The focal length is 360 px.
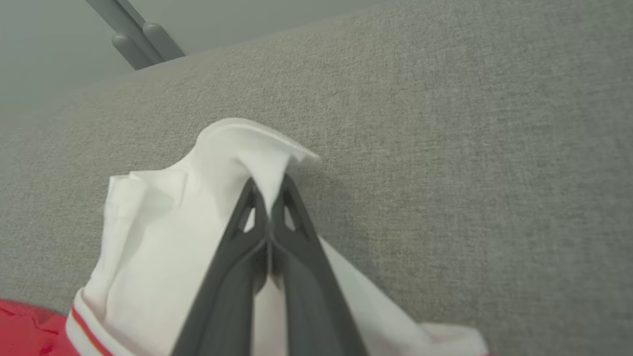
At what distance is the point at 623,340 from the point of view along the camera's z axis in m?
0.102

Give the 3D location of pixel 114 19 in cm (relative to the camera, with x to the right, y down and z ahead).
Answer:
(-32.4, -25.6, 52.7)

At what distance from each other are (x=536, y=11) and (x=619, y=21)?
2.9 centimetres

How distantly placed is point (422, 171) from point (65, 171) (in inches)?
8.61

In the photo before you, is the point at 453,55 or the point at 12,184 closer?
the point at 453,55

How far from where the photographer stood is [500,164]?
0.437 feet

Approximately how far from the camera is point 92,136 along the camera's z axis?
228 mm

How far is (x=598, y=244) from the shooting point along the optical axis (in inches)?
4.47

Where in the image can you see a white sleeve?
(168,237)

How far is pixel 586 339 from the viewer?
4.11 inches

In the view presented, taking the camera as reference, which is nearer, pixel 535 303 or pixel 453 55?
pixel 535 303

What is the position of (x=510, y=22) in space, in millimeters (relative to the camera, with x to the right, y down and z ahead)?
(83, -67, 166)

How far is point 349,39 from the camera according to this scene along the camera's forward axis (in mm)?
195

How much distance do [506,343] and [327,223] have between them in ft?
0.206

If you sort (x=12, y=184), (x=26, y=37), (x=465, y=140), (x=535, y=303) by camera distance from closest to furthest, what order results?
(x=535, y=303)
(x=465, y=140)
(x=12, y=184)
(x=26, y=37)

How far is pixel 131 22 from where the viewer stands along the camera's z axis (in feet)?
1.752

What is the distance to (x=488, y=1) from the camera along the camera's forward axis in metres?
0.177

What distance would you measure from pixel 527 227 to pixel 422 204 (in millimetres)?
30
